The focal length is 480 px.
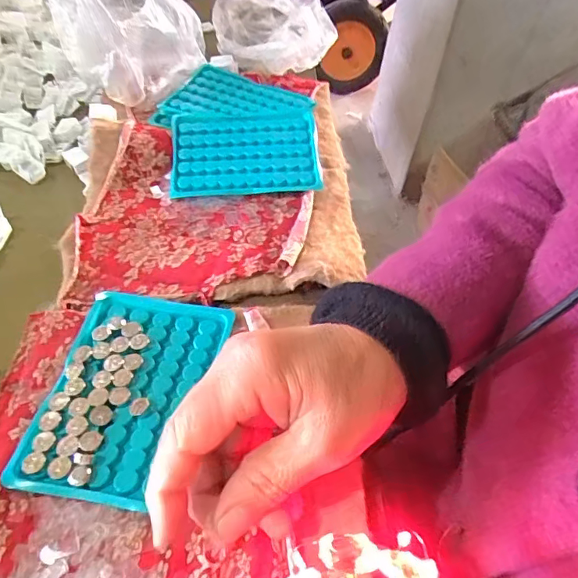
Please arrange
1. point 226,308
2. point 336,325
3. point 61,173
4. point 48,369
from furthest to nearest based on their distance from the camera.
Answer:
1. point 61,173
2. point 226,308
3. point 48,369
4. point 336,325

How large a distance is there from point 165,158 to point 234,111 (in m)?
0.085

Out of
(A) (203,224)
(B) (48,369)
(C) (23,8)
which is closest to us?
(B) (48,369)

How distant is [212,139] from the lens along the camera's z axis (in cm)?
42.9

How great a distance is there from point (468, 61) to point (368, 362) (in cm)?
117.8

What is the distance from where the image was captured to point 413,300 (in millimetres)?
239

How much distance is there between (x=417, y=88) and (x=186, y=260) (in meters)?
1.290

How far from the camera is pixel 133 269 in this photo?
0.353m

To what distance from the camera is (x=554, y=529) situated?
21.8cm

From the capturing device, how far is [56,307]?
0.325m

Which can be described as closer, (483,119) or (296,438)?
(296,438)

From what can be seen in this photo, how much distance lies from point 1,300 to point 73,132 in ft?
0.636

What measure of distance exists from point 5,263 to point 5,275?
0.013 m

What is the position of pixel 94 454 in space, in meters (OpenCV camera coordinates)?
(-0.105, 0.089, 0.257)

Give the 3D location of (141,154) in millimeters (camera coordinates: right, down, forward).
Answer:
(-130, -119, 421)

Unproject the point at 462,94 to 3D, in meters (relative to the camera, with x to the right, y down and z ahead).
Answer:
(0.440, -0.496, 1.216)

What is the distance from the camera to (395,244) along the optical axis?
141.3 cm

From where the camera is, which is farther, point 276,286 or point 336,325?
point 276,286

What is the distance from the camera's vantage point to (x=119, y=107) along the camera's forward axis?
1.514 ft

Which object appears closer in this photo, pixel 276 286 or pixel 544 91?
pixel 276 286

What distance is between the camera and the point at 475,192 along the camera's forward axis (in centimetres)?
31.8

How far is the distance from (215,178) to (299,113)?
0.109m

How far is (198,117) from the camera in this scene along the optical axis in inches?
17.54
